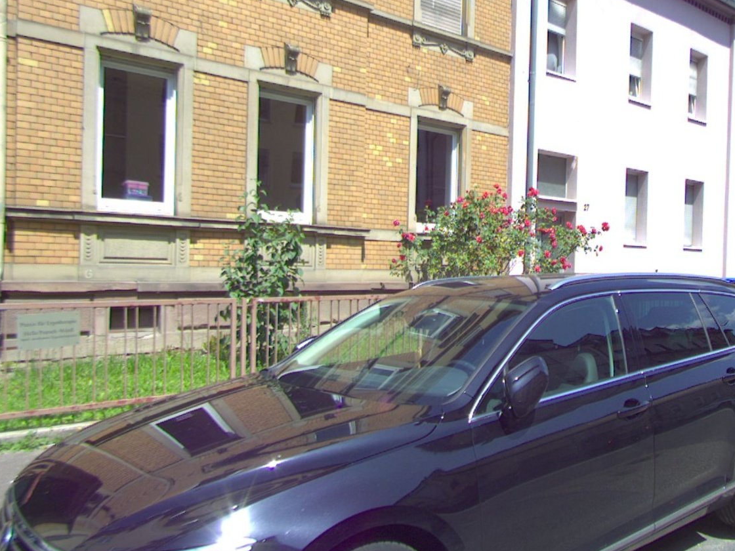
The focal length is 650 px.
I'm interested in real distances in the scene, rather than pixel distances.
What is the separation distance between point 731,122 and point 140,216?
14867 mm

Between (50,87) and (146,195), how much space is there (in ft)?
5.11

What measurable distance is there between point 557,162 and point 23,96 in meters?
9.23

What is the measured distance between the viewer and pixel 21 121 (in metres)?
7.70

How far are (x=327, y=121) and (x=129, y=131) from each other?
18.0 ft

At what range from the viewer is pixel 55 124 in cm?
785

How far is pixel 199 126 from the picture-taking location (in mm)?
8711

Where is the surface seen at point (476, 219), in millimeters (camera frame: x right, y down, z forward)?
(1537, -756, 8963)

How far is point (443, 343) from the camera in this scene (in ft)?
13.7

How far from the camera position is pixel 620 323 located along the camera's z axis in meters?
3.13

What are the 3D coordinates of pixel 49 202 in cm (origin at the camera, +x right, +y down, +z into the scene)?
(-355, -80, 784)

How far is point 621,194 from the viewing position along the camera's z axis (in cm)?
1366

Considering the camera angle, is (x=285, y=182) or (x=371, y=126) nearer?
(x=371, y=126)

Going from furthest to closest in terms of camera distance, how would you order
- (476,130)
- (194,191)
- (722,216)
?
(722,216) → (476,130) → (194,191)

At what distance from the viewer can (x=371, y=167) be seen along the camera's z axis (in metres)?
10.3

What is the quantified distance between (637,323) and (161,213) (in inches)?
274

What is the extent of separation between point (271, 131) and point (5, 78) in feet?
17.6

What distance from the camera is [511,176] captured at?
11.8m

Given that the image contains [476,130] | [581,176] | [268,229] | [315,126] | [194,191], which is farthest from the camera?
[581,176]

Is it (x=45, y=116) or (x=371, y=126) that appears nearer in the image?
(x=45, y=116)

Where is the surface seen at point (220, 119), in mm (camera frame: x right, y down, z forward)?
(-1897, -1974, 8850)

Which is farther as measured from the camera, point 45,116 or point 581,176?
point 581,176

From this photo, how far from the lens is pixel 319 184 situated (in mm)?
9657
